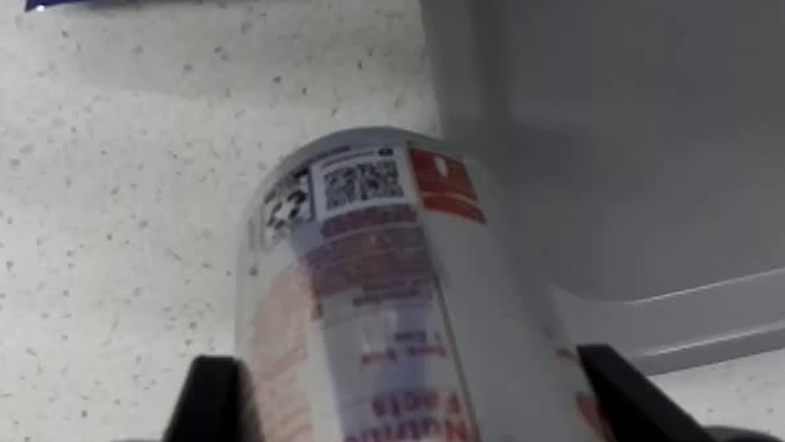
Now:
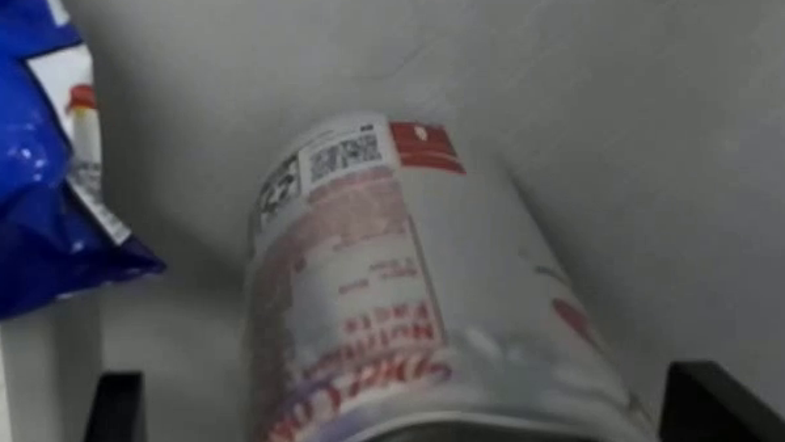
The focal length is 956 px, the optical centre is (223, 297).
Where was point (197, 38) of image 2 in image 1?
out of view
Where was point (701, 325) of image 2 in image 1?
out of view
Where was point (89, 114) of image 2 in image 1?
out of view
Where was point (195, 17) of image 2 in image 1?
out of view
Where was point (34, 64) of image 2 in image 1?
out of view
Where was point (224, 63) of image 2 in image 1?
out of view
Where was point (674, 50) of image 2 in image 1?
out of view
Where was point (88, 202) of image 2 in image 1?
out of view
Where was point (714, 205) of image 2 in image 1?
out of view
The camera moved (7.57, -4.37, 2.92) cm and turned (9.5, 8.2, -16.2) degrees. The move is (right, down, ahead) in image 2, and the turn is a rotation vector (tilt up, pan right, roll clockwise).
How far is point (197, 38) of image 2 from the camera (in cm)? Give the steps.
Same point in image 1: out of view, so can't triangulate
Depth ≈ 19.2 cm
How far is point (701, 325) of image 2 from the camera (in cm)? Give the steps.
Same point in image 1: out of view, so can't triangulate
Depth ≈ 22.1 cm
